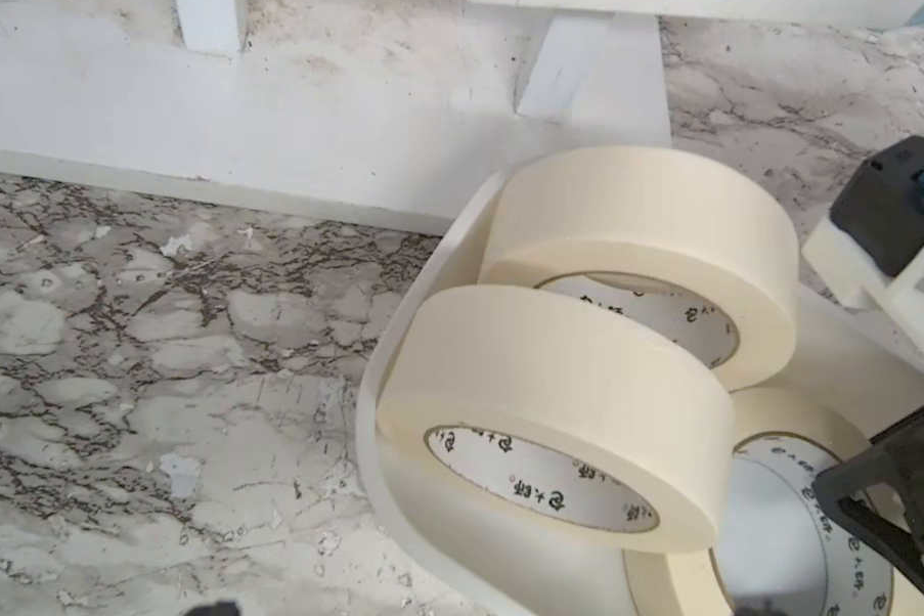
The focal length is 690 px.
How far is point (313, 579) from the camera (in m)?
0.255
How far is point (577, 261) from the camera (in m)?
0.226
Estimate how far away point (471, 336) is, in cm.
20.7
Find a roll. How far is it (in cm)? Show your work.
Position in the image: (648, 232)
Opposite edges: (507, 182), (794, 307)
Apparent size = √((794 − 507)² + (307 − 182)²) = 313 px
Actual size ≈ 10.2 cm
Depth = focal length × actual size / apparent size = 690 × 10.2 / 313 = 22.5 cm
